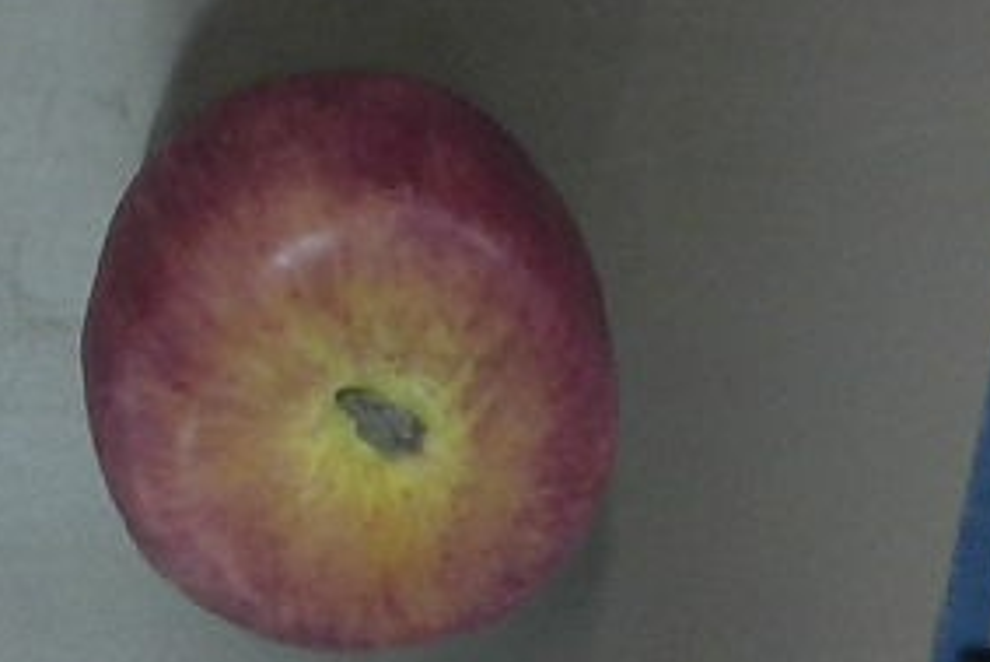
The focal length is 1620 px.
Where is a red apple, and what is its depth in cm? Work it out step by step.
Location: (348, 320)
Opposite edges: (85, 360), (610, 360)
Size in pixels = 610 - 85 = 525 px
Real size ≈ 6.8 cm
Distance = focal length * real size / size in pixels = 1620 * 6.8 / 525 = 21.0 cm
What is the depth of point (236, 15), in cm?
24.9
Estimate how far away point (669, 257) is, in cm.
26.2
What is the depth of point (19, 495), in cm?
27.5
